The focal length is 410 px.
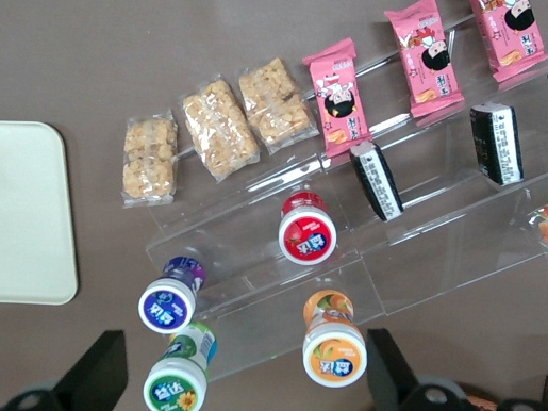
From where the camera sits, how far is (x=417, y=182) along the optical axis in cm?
54.1

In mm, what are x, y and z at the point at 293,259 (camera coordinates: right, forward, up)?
(18, 397, -51)

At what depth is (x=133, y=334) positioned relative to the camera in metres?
0.624

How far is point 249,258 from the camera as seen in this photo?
1.905 feet

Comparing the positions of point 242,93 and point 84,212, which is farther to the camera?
point 84,212

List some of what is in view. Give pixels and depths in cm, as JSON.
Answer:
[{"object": "green gum", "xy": [177, 384], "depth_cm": 36.6}]

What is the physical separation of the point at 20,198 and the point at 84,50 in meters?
0.227

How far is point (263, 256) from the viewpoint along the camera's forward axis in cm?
57.9

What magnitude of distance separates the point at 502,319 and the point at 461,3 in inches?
17.06

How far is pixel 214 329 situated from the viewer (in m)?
0.449

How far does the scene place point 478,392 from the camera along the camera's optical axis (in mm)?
621

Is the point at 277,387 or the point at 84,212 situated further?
the point at 277,387

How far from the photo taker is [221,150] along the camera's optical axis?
0.497 m

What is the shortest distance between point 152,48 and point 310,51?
199 millimetres

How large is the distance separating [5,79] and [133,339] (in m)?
0.406

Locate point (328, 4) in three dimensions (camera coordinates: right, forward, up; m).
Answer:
(0.066, 0.488, 0.244)

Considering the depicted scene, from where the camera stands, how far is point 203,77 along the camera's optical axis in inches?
20.42

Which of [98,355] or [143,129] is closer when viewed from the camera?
[98,355]
